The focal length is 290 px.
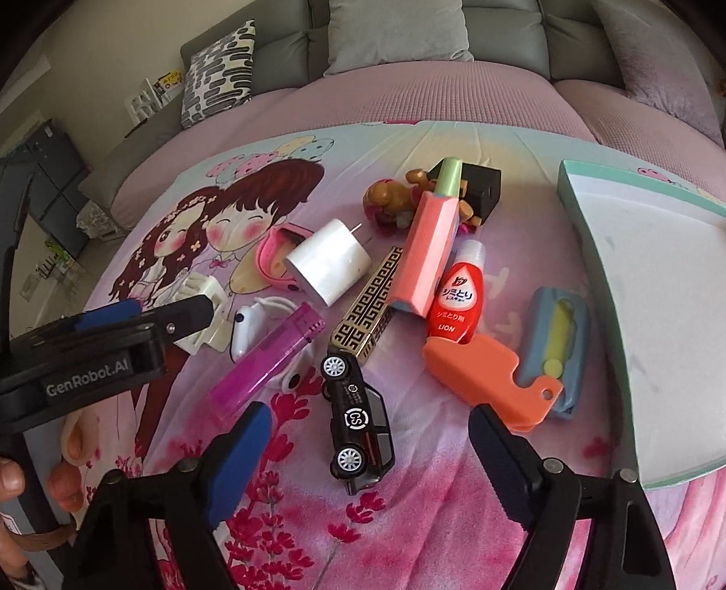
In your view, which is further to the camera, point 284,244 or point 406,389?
point 284,244

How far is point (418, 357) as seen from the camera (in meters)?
0.156

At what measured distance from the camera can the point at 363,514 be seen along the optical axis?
4.38 inches

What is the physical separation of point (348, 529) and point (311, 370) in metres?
0.093

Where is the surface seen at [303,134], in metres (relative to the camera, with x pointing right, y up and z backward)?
(-0.090, 0.246, -0.391)

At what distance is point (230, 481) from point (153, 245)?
370mm

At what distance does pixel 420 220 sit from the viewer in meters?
0.150

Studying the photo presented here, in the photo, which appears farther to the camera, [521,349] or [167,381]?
[167,381]

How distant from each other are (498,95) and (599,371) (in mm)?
463

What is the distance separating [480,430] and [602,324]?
0.349ft

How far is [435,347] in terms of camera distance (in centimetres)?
13.8

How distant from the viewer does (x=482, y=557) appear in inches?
3.27

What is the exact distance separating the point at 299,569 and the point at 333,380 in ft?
0.344

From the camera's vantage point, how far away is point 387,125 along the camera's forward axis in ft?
1.095

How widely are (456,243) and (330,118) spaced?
0.377 metres

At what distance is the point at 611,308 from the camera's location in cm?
11.0

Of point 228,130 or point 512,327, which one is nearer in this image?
point 512,327

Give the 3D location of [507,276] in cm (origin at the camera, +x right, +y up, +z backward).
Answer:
(9.1, 1.4, -17.0)

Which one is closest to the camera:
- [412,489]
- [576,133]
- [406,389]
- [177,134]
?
[412,489]

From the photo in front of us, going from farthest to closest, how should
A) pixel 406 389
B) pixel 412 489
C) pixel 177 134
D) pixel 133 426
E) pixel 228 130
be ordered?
1. pixel 177 134
2. pixel 228 130
3. pixel 133 426
4. pixel 406 389
5. pixel 412 489

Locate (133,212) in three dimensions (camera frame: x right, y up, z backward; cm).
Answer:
(-82.8, 32.7, -78.8)

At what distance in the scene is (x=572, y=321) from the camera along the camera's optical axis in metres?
0.126

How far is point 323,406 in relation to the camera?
152 mm
